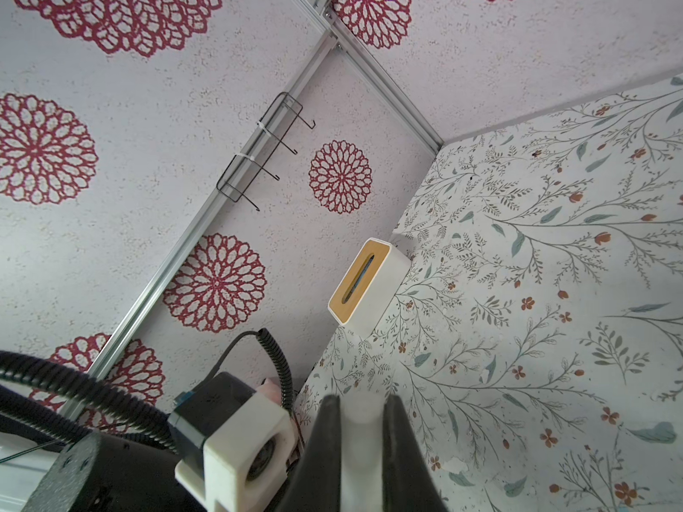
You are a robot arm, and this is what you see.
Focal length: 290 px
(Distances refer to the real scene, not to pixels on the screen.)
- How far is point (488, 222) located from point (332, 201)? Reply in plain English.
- My estimate is 38.6 centimeters.
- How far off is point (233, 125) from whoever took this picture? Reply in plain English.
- The depth is 62.8 centimeters.
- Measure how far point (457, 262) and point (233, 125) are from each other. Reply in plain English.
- My estimate is 53.2 centimeters.
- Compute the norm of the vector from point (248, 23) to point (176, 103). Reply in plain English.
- Somewhere around 22.1 centimeters.
